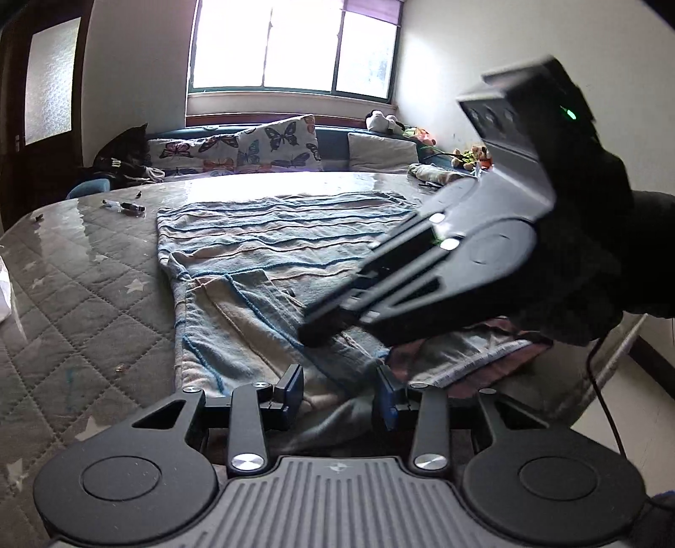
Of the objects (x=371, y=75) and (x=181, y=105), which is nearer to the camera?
(x=181, y=105)

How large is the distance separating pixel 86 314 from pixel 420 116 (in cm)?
315.6

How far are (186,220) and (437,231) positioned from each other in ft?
1.074

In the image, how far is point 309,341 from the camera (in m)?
0.187

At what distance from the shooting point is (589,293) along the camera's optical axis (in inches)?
4.43

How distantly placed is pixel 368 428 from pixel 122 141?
6.933 feet

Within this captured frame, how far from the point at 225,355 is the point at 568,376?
0.267 metres

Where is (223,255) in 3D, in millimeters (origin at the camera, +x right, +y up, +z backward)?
(-122, 43, -308)

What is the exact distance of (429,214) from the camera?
18.8 centimetres

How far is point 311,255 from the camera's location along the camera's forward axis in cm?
32.8

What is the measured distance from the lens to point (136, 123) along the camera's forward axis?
4.982ft

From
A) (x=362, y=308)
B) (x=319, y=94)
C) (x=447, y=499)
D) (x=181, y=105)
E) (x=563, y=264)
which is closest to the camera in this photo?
(x=447, y=499)

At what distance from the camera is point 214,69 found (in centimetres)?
210.0

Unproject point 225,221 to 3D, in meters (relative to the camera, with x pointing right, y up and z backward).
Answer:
(-0.155, 0.101, -0.393)

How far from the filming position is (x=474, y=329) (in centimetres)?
24.2

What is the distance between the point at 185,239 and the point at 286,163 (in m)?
1.789

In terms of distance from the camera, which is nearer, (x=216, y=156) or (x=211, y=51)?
(x=216, y=156)

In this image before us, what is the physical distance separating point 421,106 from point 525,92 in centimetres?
314.1

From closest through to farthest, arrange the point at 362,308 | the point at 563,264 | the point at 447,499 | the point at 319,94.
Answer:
the point at 447,499, the point at 563,264, the point at 362,308, the point at 319,94

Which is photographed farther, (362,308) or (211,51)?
(211,51)

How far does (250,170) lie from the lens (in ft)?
5.990

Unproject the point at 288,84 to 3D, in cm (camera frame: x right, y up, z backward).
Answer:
(-50.9, 202.0, -246.8)

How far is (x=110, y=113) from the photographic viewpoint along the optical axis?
138.2 cm
